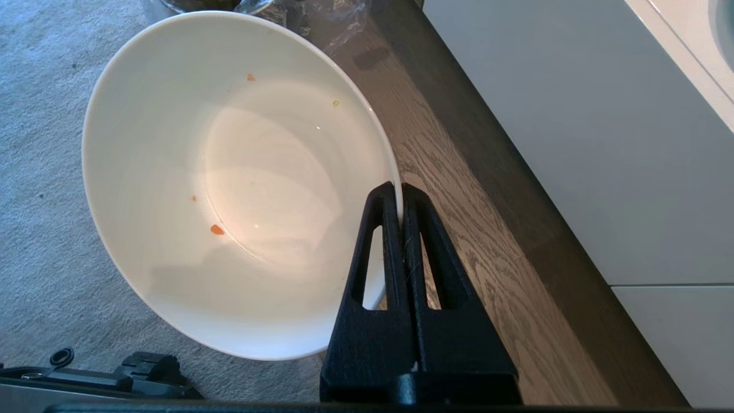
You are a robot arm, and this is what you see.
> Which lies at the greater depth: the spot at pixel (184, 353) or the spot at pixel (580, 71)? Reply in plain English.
Looks like the spot at pixel (184, 353).
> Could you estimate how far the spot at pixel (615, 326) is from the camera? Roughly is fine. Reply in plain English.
0.69 m or so.
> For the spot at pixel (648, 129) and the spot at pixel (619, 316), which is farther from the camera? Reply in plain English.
The spot at pixel (619, 316) sits farther back.
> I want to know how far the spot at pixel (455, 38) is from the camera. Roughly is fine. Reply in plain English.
About 0.64 m from the camera.
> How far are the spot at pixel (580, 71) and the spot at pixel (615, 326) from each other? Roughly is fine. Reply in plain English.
0.51 m or so.
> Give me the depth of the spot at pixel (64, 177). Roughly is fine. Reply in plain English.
Close to 0.71 m.
